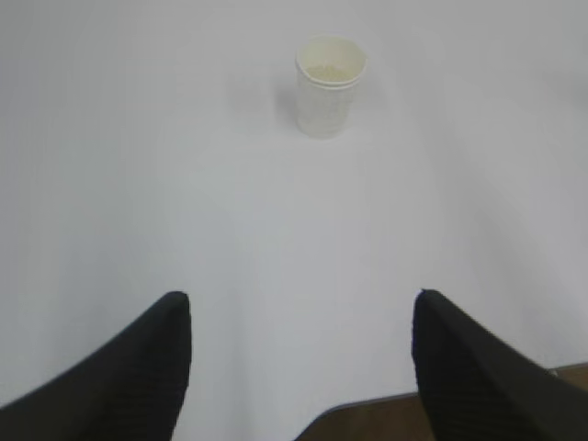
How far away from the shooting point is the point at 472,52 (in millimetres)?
604

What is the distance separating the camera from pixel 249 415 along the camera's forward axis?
0.333 meters

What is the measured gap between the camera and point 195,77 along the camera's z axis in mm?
535

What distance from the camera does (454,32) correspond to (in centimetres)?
62.7

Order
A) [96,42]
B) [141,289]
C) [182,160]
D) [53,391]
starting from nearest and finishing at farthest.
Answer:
[53,391]
[141,289]
[182,160]
[96,42]

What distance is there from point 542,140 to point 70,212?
0.507 m

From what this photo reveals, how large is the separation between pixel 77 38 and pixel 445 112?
0.453 meters

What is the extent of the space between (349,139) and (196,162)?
0.168 meters

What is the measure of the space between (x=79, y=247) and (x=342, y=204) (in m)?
0.244

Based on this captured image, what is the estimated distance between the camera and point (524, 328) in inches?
15.30

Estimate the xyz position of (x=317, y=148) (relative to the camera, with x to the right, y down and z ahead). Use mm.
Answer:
(25, -62, 488)

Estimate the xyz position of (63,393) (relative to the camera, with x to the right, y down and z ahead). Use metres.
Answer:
(-0.038, 0.031, 0.076)

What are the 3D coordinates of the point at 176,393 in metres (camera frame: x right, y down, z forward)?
(-0.027, 0.044, 0.106)

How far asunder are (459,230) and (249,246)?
8.05 inches

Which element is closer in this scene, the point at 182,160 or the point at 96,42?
the point at 182,160

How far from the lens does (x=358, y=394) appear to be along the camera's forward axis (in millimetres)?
348

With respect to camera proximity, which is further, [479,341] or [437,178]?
[437,178]

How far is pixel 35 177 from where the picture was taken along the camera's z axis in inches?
17.19

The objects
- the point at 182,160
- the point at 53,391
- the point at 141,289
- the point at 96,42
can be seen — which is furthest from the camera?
the point at 96,42

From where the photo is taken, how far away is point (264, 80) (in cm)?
54.3

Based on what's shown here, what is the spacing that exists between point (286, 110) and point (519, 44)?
1.154ft

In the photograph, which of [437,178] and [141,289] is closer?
[141,289]

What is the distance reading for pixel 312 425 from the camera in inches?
13.21
